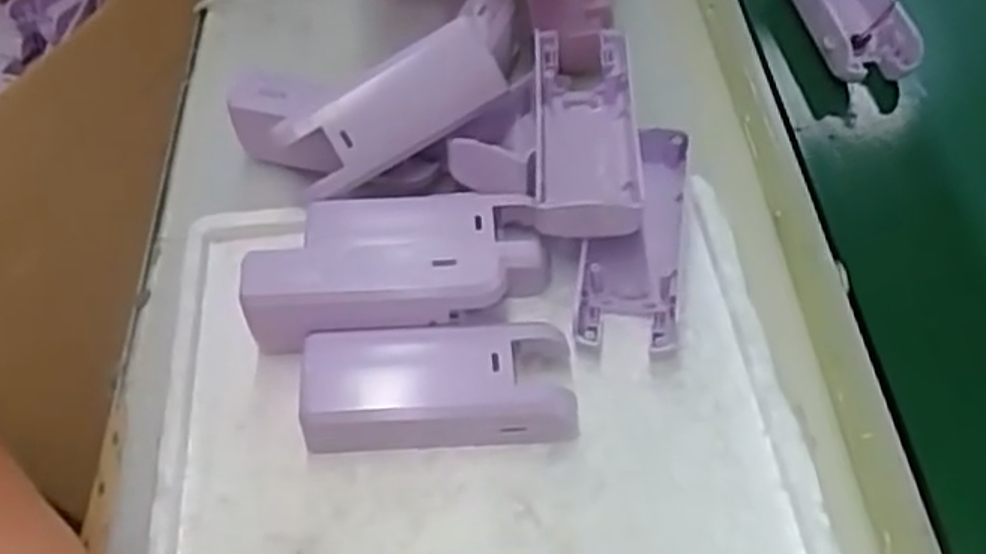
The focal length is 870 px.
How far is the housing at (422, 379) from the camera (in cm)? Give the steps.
Edge pixels: (298, 401), (571, 387)
Actual size ~ 11.1 cm
Size in the image = sqrt((571 - 298)**2 + (401 - 387)**2) = 273 px
Distance from the camera = focal length * actual size / size in the image = 870 * 11.1 / 273 = 35.4 cm
